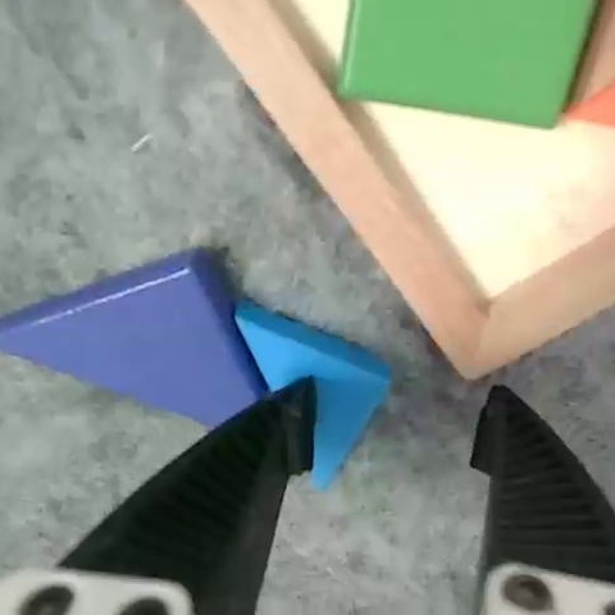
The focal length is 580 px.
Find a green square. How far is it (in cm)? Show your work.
Location: (464, 51)
Edges: (340, 64), (581, 64)
Apparent span = 581 − 340 = 241 px
Physical span ≈ 3.4 cm
Depth = focal length × physical span / apparent span = 580 × 3.4 / 241 = 8.2 cm
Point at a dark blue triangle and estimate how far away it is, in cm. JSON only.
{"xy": [131, 333], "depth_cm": 10.8}
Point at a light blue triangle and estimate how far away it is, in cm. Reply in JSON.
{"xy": [317, 369], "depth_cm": 11.5}
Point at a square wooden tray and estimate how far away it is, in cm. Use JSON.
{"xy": [349, 191], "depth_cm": 9.3}
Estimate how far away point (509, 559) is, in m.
0.08
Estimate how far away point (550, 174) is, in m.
0.10
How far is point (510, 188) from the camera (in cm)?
10.0
